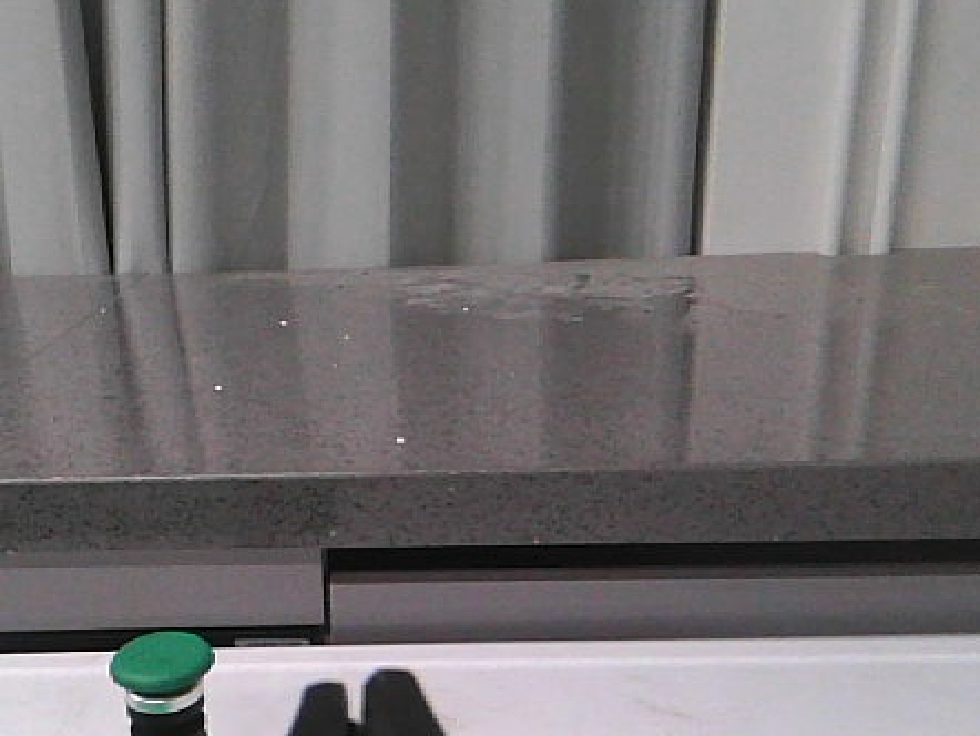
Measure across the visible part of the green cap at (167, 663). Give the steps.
Real size: about 3.8 cm
Edge pixels: (111, 663), (211, 663)
Size in the image = 211 - 111 = 100 px
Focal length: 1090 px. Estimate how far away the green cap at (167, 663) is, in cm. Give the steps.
Depth = focal length * real size / size in the image = 1090 * 3.8 / 100 = 41.4 cm
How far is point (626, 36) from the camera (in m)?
1.085
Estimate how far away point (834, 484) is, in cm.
52.3
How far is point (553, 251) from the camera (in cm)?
113.9
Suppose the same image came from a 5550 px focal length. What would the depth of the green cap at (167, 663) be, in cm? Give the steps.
Depth = focal length * real size / size in the image = 5550 * 3.8 / 100 = 210.9 cm
